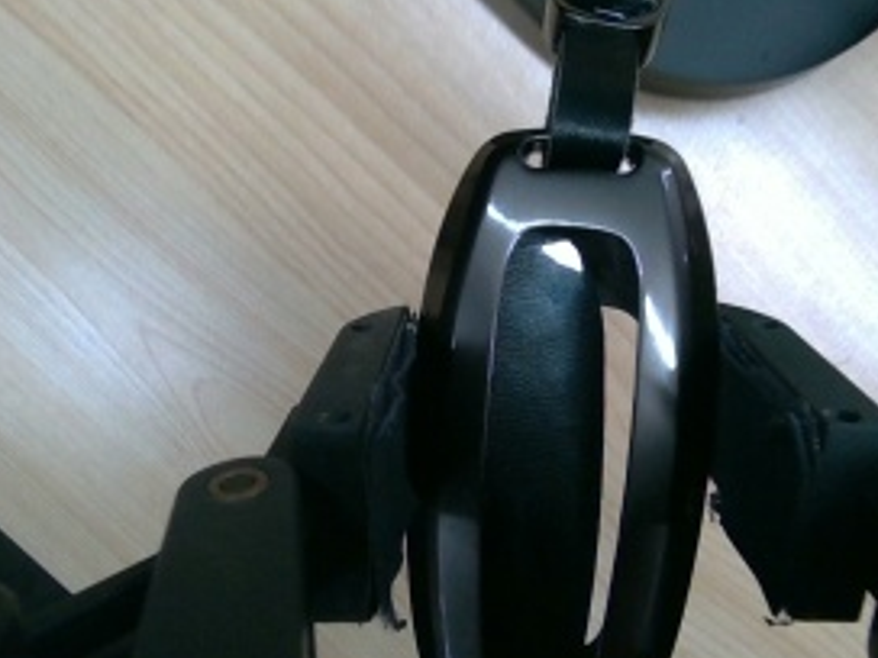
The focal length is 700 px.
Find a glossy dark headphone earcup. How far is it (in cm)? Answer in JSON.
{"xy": [540, 456], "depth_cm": 9.2}
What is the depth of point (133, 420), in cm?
26.6
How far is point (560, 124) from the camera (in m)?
0.088
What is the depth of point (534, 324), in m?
0.090
